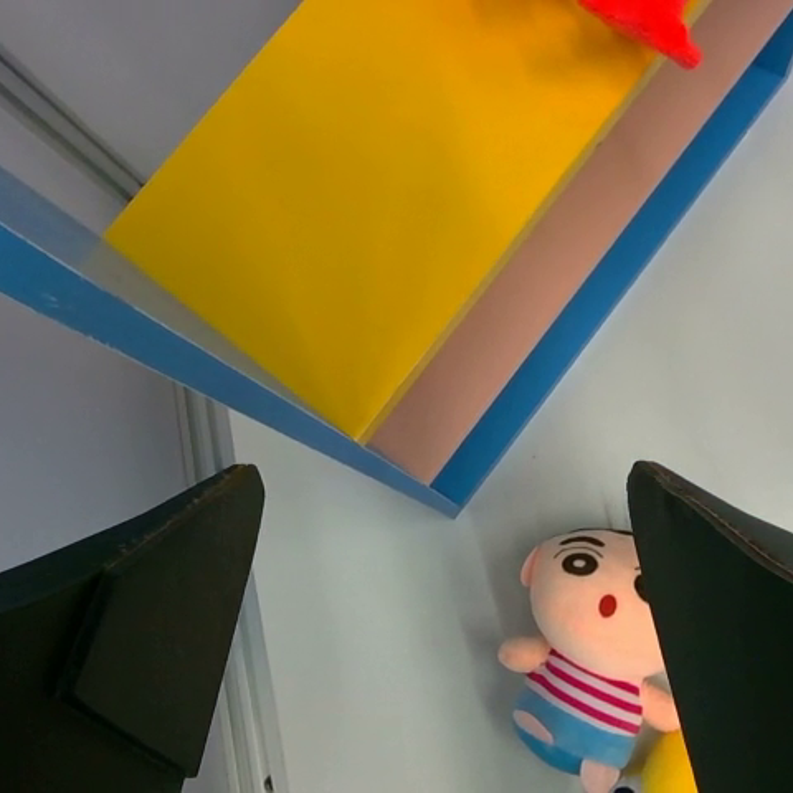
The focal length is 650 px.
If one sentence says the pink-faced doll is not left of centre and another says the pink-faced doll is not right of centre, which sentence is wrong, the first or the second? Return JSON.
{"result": "the second"}
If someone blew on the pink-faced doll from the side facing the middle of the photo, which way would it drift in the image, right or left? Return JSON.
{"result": "right"}
